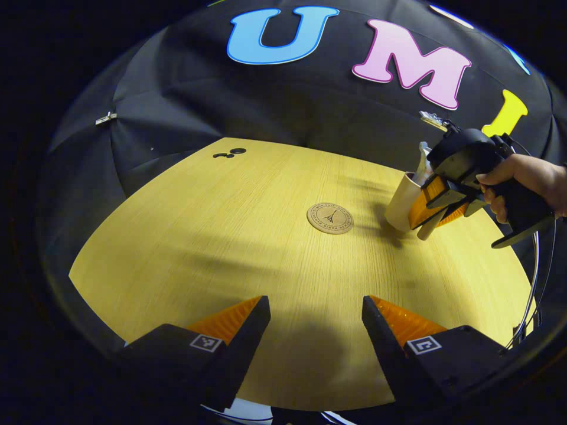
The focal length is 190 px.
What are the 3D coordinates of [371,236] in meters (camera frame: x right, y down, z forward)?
(0.159, 0.050, 0.314)

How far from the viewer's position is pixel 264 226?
31.9 centimetres

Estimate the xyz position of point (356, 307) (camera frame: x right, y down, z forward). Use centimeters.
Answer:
(9.1, 14.4, 20.7)

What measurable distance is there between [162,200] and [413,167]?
2.504ft

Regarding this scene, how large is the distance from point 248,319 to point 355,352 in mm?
159

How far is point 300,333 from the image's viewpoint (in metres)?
0.18

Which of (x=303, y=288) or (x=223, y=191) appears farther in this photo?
(x=223, y=191)

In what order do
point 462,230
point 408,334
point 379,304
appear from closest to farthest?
point 408,334 → point 379,304 → point 462,230

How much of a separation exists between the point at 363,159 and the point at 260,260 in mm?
536

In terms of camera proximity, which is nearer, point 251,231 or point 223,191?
point 251,231

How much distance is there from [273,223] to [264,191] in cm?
10.6

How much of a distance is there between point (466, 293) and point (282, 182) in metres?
0.49

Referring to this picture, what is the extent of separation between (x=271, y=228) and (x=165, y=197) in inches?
10.04

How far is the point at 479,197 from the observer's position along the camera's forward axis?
0.518 feet

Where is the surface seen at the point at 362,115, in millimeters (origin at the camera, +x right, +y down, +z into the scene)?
(227, -345, 472)

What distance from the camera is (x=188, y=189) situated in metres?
0.39

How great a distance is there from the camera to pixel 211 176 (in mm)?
435

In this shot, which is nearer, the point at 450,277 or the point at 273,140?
the point at 450,277

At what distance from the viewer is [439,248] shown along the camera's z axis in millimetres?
286

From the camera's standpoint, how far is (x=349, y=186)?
1.462ft

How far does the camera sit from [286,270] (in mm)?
254

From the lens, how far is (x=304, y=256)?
0.904 feet

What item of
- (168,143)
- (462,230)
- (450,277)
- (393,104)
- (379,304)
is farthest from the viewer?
(168,143)
